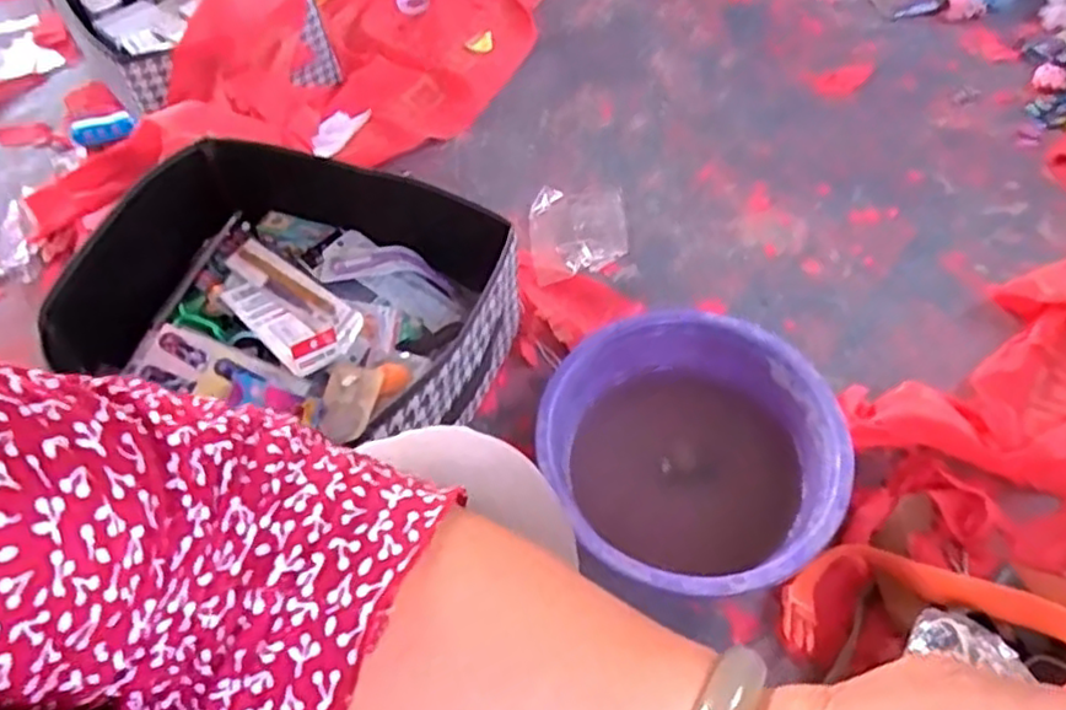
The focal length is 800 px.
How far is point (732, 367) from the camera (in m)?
0.751
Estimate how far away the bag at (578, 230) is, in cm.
105.7
